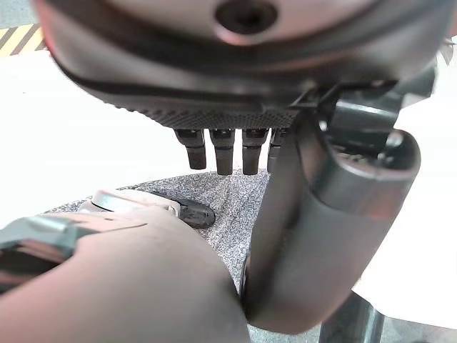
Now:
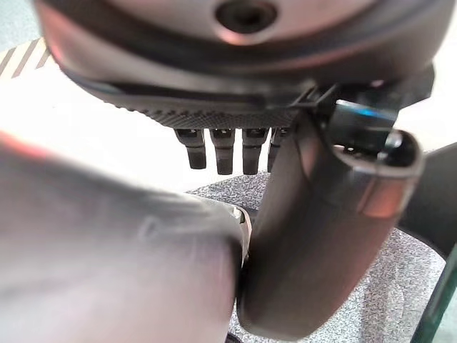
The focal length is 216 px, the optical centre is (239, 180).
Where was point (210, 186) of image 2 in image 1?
[163, 180]
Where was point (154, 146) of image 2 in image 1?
[117, 140]
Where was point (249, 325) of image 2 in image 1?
on the gripper
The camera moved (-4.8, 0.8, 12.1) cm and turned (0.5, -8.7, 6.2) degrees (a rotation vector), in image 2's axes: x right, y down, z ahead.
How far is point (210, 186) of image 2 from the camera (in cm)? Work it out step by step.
Same point in image 1: (163, 180)
Lens distortion: small
With the camera's turn undone = (163, 180) rotated by (-0.5, 8.7, -6.2) degrees = (199, 188)
Disparity in x = 199 - 210 = -11 px
Pixels from centre = 199 - 239 = -40 px
Depth = (focal length × move right - pixels from centre × move ahead) / disparity = (216 × (-4.8) - (-40) × 12.1) / (-11) = (-1036.8 - (-484)) / (-11) = -552.8 / (-11) = 50.3 cm
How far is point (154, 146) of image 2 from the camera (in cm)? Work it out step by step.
Same point in image 1: (117, 140)
Lens distortion: small
With the camera's turn undone = (117, 140) rotated by (-0.5, 8.7, -6.2) degrees = (154, 155)
Disparity in y = 155 - 146 = 9 px, too small to triangulate
Depth ≈ 50.6 cm
